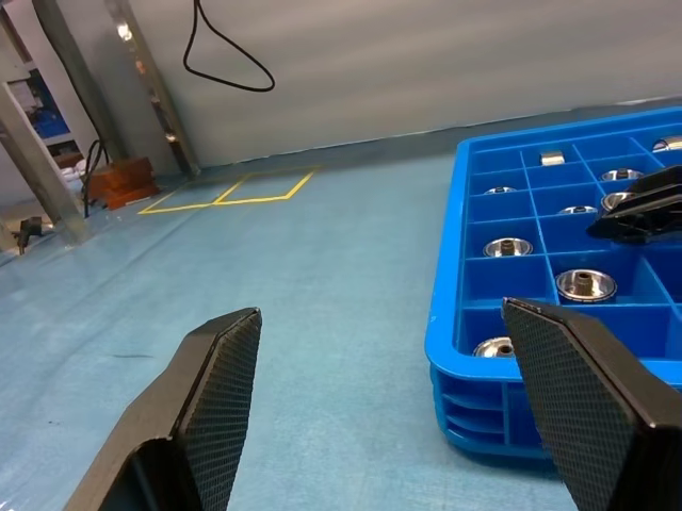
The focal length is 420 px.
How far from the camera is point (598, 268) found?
25.8 centimetres

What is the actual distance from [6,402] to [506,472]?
367 mm

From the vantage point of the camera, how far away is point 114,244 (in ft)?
2.005

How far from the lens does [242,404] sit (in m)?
0.089

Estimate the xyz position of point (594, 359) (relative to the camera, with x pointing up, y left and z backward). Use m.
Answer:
(-0.018, -0.043, -0.072)

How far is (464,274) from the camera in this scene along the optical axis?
0.251 m

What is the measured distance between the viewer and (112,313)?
0.420 meters

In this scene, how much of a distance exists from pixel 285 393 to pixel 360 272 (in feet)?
0.476

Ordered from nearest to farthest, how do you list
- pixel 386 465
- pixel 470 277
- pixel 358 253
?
pixel 386 465 → pixel 470 277 → pixel 358 253

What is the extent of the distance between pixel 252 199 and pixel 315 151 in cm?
20.1

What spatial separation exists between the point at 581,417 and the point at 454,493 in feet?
0.454

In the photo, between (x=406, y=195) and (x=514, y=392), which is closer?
(x=514, y=392)

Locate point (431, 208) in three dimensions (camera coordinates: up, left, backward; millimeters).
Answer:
(55, -98, -469)

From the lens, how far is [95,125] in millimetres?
848

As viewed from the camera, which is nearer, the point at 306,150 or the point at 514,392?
the point at 514,392

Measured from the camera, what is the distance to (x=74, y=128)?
0.871 m

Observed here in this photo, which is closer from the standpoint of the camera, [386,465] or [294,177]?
[386,465]

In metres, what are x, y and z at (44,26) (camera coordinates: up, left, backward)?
(0.427, 0.548, -0.763)

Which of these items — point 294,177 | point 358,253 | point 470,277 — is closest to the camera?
point 470,277

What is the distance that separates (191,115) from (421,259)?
0.664 metres

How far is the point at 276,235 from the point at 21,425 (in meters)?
0.290

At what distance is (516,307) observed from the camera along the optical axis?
102 millimetres

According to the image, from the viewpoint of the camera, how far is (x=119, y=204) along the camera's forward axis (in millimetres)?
786
